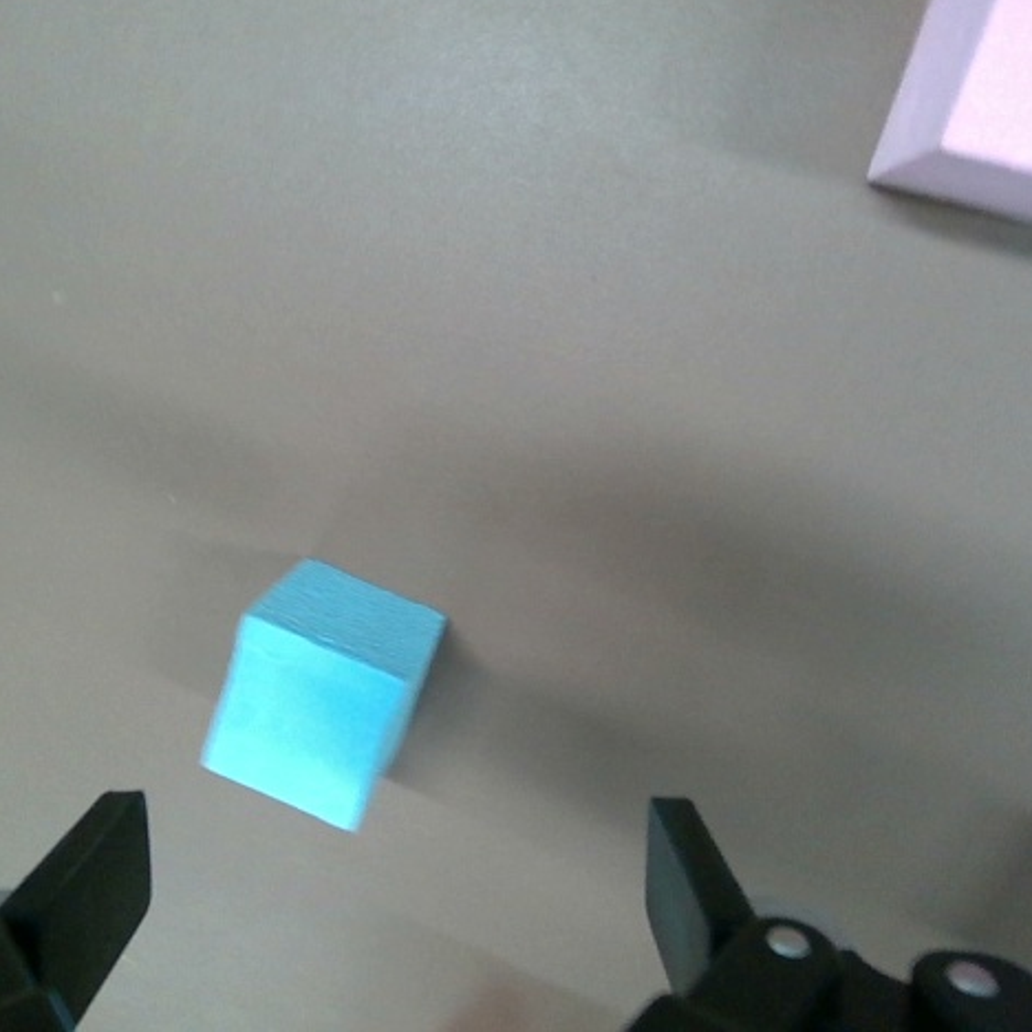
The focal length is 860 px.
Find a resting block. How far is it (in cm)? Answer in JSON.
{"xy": [331, 658], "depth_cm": 28.0}
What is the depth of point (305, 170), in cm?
29.9
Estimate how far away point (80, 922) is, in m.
0.123
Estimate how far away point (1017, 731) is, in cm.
30.1
